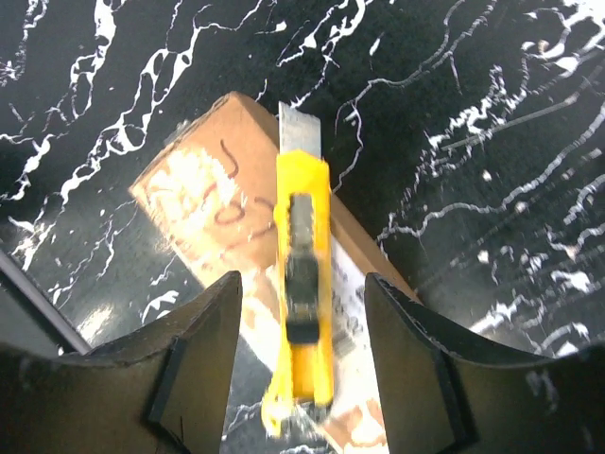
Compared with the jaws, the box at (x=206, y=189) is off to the left.
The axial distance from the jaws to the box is 4.5 cm.
